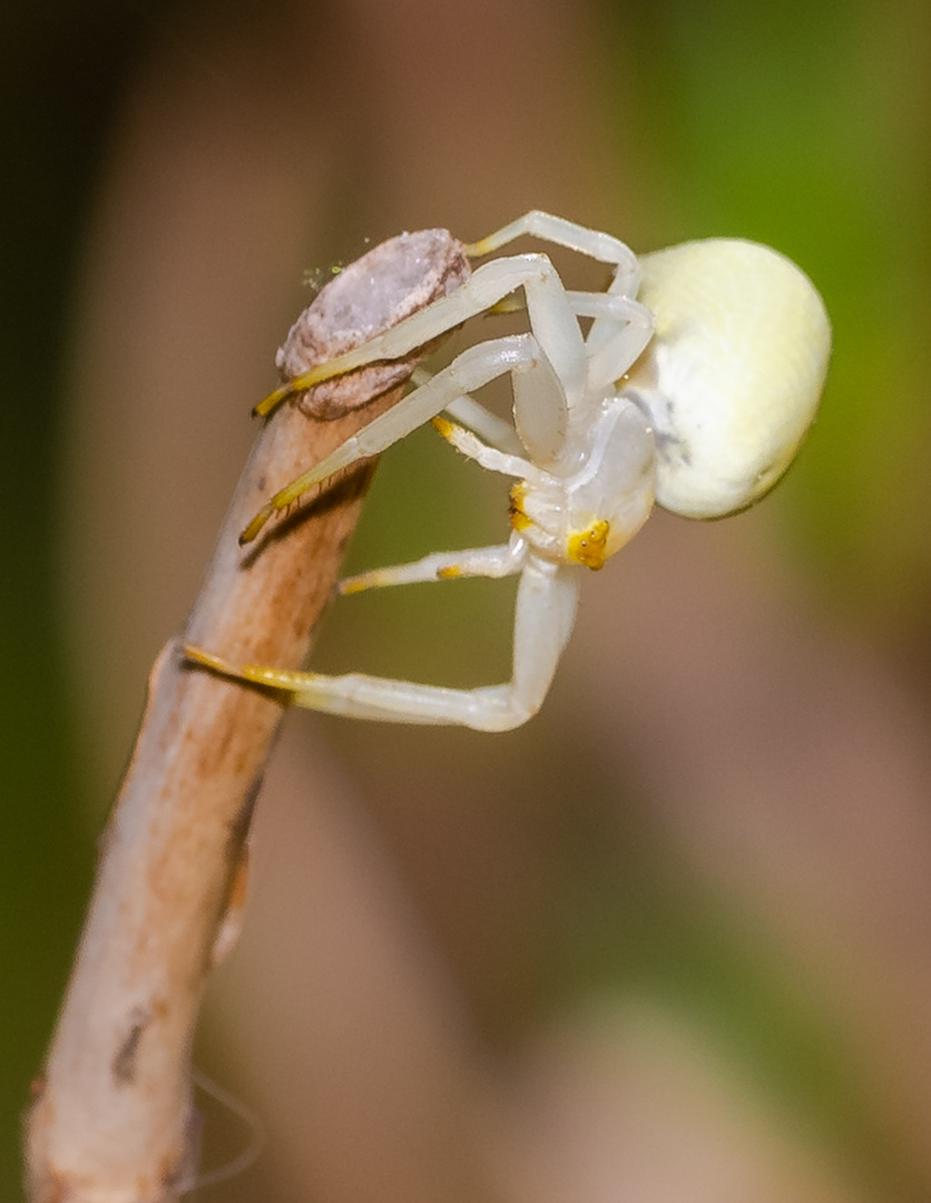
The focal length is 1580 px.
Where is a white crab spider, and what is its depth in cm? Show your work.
Pixel: (580, 433)
Edges: (291, 693), (786, 260)
Span in pixels = √((786 - 291)² + (693 - 260)²) = 658 px
Real span ≈ 1.2 cm
Depth = focal length · real span / span in pixels = 1580 · 1.2 / 658 = 2.9 cm
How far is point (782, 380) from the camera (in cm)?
2.9
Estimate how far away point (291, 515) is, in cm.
2.6
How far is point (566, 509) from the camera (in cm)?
3.0
